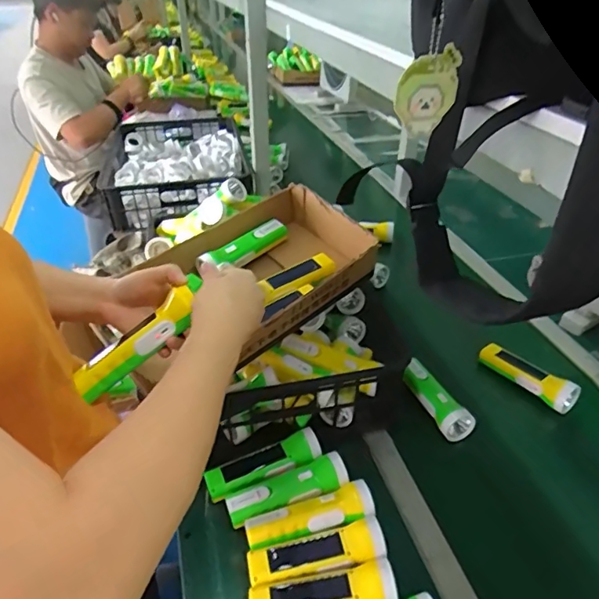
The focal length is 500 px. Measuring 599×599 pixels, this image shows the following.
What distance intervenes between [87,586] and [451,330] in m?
0.86

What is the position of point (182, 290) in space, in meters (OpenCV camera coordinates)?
(-0.128, -0.010, 0.545)

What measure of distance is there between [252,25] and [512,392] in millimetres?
994

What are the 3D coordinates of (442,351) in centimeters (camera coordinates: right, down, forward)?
(28.3, 10.3, 98.6)

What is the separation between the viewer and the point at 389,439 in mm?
786

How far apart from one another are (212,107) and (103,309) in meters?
1.97

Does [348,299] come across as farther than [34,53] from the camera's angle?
No

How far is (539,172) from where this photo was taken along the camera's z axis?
0.40m

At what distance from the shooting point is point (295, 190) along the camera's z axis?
88.9 centimetres

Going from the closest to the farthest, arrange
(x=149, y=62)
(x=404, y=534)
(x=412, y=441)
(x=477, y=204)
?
(x=404, y=534) < (x=412, y=441) < (x=477, y=204) < (x=149, y=62)

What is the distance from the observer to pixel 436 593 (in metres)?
0.58

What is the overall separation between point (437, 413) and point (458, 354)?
202mm

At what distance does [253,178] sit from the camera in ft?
4.58

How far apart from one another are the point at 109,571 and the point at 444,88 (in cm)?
39.5

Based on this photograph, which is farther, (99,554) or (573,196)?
(573,196)

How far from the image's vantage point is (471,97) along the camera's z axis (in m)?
0.43

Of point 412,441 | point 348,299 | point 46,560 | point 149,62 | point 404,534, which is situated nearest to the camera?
point 46,560

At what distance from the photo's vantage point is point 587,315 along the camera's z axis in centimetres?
103.3

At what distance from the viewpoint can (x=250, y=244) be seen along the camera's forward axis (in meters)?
0.85

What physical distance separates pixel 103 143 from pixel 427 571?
65.30 inches

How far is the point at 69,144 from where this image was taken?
1.72 metres

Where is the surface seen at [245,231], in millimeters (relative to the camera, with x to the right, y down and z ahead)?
(-95, -118, 870)
